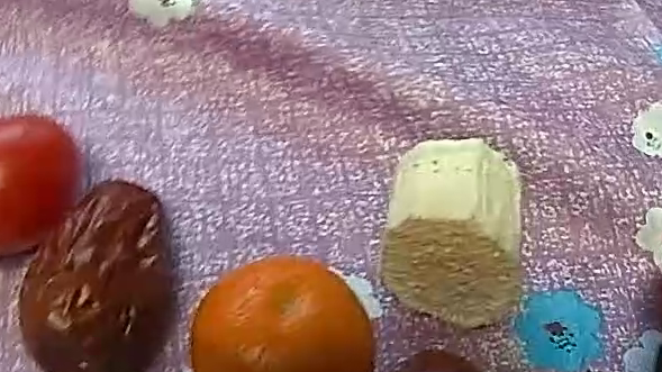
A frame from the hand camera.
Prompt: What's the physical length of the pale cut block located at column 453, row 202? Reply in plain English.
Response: Somewhere around 39 mm.

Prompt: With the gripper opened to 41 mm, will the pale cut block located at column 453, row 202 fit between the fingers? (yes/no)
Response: Yes

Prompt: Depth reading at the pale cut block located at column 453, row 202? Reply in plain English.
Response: About 130 mm from the camera.

